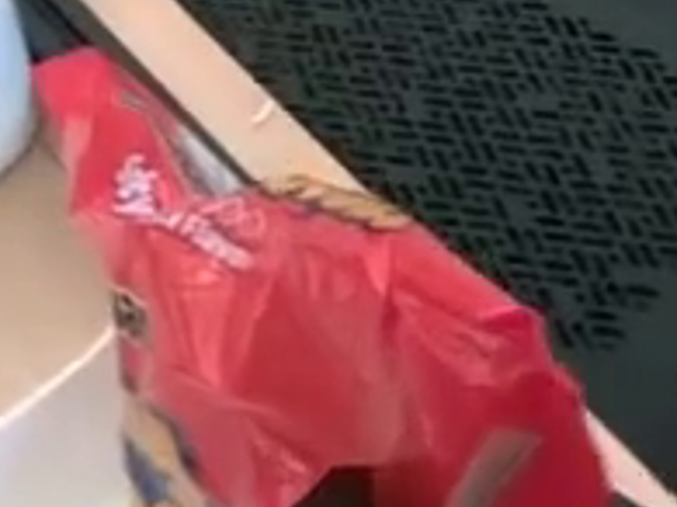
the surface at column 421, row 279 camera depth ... 9.0 cm
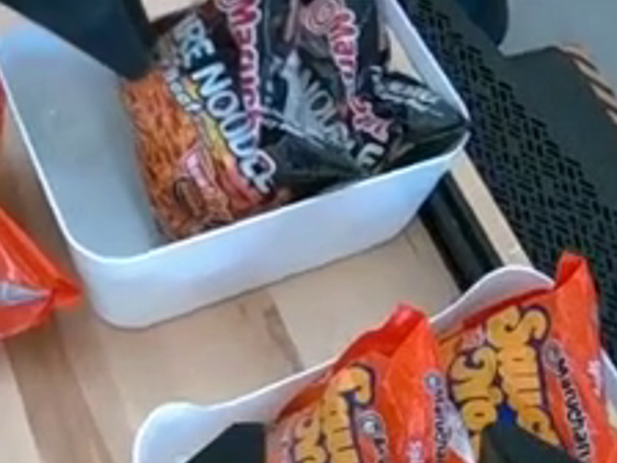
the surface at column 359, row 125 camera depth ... 41.9 cm
